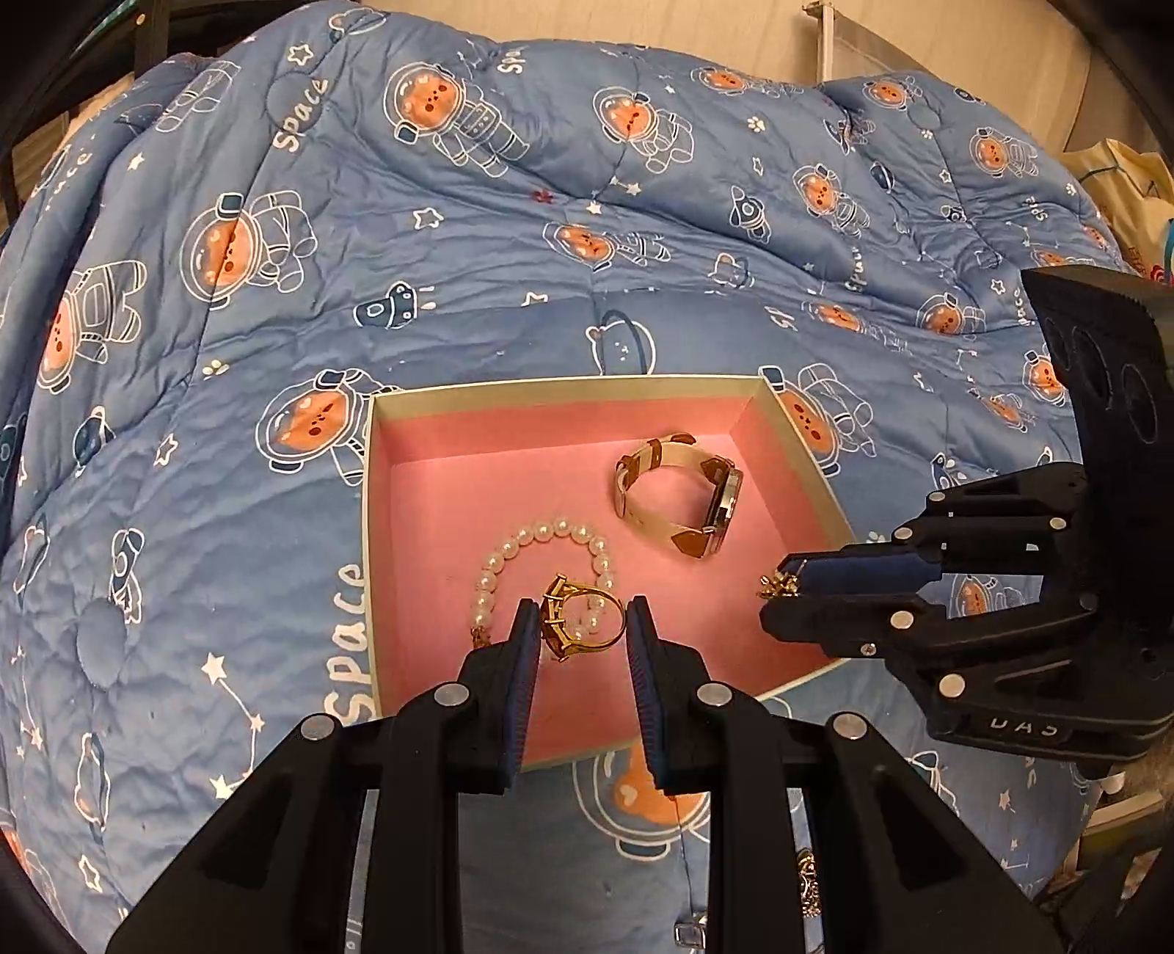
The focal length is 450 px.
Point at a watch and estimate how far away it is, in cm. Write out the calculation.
Position in the image: (679, 448)
Edges: (617, 461), (732, 515)
Span in pixels = √((732 - 617)² + (515 - 461)²) = 127 px
Physical span ≈ 6.0 cm
Depth = focal length · physical span / span in pixels = 450 · 6.0 / 127 = 21.3 cm
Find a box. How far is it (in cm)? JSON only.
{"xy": [462, 465], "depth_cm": 21.4}
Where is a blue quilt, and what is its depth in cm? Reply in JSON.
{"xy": [360, 203], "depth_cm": 25.8}
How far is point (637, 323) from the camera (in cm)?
26.8
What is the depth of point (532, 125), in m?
0.287
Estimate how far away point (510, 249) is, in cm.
31.5
